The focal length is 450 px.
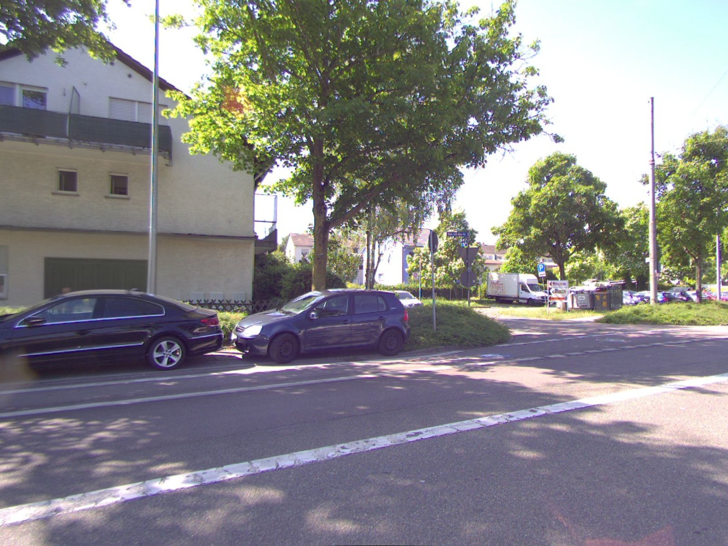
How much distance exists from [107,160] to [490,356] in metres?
15.3

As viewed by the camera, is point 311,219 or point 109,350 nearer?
point 109,350

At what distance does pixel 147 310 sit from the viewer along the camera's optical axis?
833cm

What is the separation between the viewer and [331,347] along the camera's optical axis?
1047 centimetres

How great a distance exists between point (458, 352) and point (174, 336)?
6.02 m

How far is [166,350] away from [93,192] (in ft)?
36.3

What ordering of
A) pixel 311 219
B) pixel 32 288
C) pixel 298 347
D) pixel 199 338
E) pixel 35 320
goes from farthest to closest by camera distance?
pixel 32 288
pixel 311 219
pixel 298 347
pixel 199 338
pixel 35 320

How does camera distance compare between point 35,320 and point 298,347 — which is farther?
point 298,347

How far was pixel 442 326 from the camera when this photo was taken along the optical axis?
1234 centimetres

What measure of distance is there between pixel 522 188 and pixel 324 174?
19030mm

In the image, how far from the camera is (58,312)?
902 cm

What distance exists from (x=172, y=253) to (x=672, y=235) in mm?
23407

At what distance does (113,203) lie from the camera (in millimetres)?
16927

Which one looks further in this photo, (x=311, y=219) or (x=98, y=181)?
(x=98, y=181)

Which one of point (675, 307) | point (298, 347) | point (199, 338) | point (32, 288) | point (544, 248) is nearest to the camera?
point (199, 338)

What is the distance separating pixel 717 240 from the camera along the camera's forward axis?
26.5 m

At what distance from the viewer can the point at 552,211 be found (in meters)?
25.4

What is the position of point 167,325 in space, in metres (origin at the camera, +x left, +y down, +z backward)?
(3.64, 0.93, -8.45)

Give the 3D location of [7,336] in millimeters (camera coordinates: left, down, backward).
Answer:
(5687, 971, -7390)

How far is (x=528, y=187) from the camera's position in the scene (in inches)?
1082

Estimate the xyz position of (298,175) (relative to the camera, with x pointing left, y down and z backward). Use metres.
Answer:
(2.05, -2.95, -14.21)

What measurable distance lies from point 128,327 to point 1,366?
183cm

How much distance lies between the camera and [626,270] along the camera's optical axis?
6396 cm
